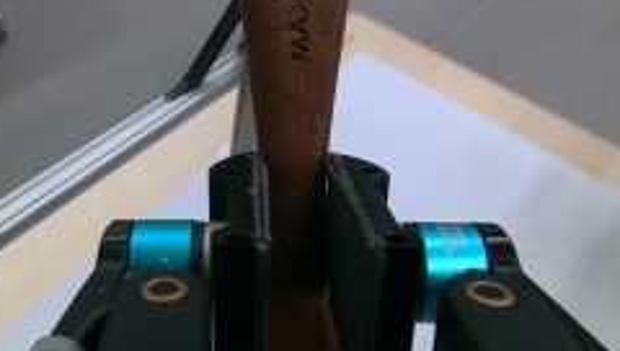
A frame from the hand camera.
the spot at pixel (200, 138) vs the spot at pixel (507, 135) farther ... The spot at pixel (507, 135).
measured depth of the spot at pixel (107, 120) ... 56.8 inches.
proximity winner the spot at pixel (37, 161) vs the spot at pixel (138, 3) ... The spot at pixel (37, 161).
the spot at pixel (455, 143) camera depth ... 26.2 inches.
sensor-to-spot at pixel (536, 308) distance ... 2.7 inches.
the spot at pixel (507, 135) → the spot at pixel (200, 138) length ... 14.3 inches.
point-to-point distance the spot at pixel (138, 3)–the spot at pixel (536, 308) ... 76.2 inches.
